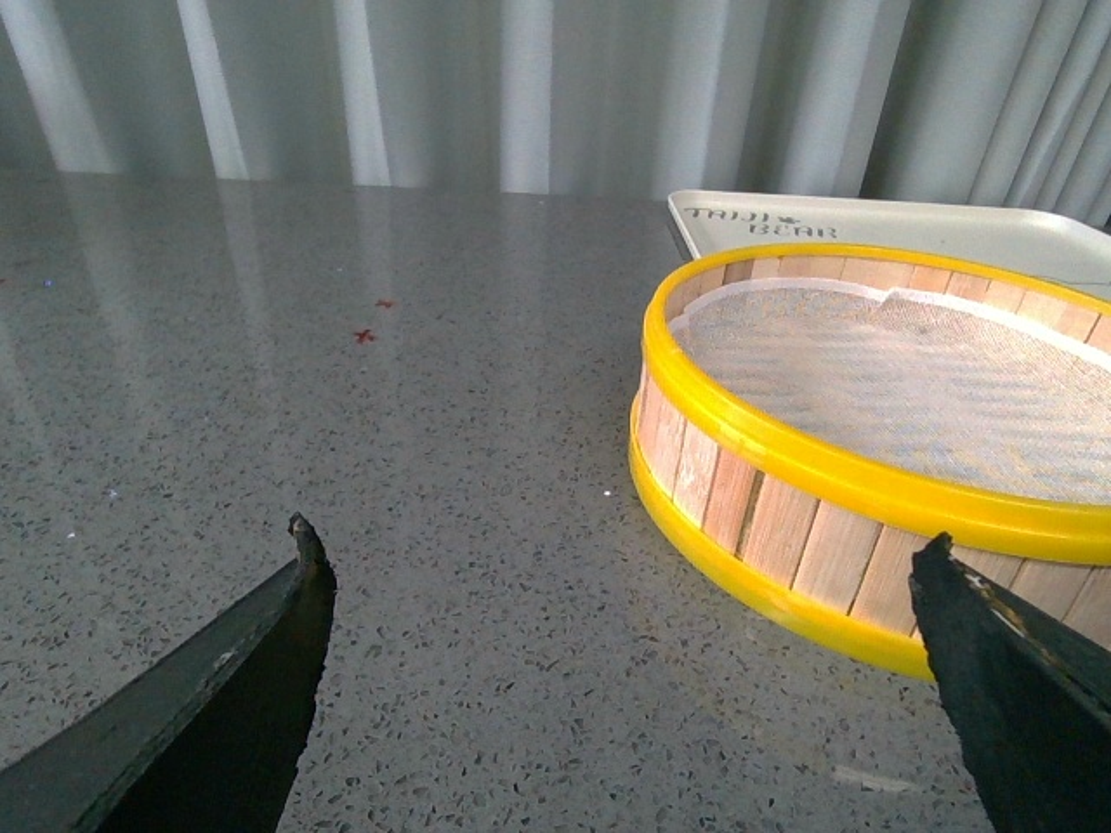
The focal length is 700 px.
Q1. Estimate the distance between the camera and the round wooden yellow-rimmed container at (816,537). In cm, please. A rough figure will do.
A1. 21

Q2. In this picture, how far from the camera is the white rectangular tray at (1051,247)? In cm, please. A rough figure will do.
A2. 62

